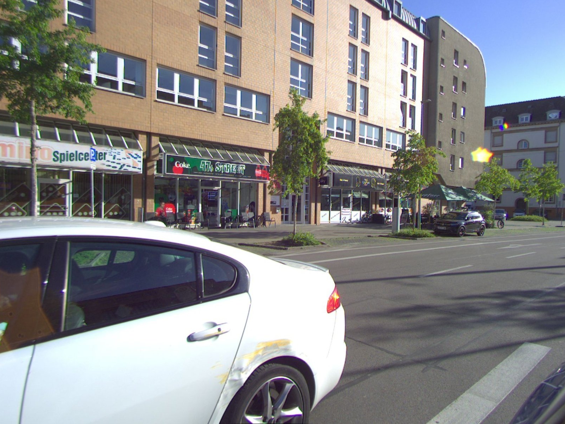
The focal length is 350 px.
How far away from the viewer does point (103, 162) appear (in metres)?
14.9

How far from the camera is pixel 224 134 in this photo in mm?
19482

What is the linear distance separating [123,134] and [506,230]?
27327mm

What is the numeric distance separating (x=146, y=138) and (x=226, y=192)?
5740mm

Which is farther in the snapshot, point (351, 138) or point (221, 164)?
point (351, 138)

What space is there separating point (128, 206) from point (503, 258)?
15.8 metres

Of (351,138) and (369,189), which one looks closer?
(351,138)

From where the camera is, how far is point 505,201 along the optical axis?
202 ft

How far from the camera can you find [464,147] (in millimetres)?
39856

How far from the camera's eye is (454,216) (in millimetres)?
23373

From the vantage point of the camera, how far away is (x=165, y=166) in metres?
16.7

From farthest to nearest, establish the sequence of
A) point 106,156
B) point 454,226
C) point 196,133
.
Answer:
1. point 454,226
2. point 196,133
3. point 106,156

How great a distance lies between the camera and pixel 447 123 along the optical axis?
36722 millimetres

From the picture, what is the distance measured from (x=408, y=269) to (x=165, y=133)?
1314 cm

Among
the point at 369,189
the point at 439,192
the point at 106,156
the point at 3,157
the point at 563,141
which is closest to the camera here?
the point at 3,157

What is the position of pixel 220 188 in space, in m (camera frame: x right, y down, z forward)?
(-4.22, -1.53, 23.55)

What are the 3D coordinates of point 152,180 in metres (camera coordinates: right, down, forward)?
(-7.41, -1.74, 19.73)

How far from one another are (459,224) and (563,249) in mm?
7577

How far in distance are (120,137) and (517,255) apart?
54.8ft

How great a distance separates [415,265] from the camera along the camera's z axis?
32.3 ft

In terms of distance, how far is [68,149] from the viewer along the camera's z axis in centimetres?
1395

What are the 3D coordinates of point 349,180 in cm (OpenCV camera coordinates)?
(494, -226, 2635)
